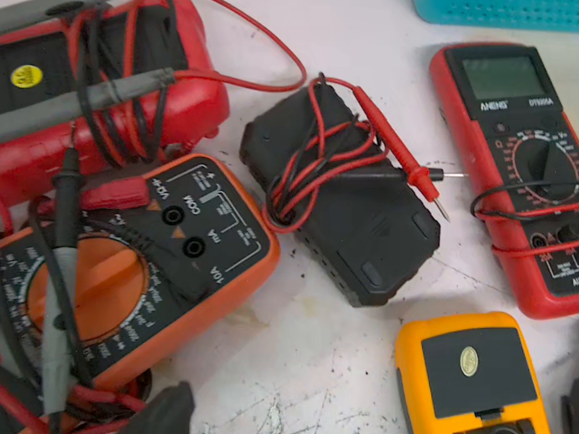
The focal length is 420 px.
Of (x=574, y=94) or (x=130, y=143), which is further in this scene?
(x=574, y=94)

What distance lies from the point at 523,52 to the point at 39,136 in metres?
0.302

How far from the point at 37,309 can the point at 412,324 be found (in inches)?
6.56

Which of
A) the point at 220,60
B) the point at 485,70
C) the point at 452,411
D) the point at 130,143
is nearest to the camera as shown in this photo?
the point at 452,411

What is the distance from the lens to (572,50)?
32.9 centimetres

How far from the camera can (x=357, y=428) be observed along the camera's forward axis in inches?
9.03

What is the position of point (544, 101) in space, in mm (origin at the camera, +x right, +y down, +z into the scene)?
(183, -77, 267)

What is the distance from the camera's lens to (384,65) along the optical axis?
0.308 m

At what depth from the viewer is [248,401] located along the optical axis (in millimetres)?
233

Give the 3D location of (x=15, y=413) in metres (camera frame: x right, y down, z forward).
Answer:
(-0.094, 0.064, 0.185)

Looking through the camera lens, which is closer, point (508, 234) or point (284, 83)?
point (508, 234)

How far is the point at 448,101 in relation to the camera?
0.280m

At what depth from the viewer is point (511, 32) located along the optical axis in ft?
1.077

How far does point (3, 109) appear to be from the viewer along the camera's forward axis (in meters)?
0.226

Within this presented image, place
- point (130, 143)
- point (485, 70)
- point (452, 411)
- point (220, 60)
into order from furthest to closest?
point (220, 60) > point (485, 70) > point (130, 143) > point (452, 411)

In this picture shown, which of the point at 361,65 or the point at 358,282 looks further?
the point at 361,65

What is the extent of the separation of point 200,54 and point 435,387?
7.92 inches

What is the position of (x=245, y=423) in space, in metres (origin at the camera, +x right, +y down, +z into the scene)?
(-0.018, 0.094, 0.230)

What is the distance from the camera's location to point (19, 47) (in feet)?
0.781

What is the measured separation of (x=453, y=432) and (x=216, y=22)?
0.286 meters

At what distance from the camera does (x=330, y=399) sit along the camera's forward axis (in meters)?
0.234

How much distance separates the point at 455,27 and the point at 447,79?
8.1 centimetres

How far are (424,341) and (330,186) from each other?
9.2cm
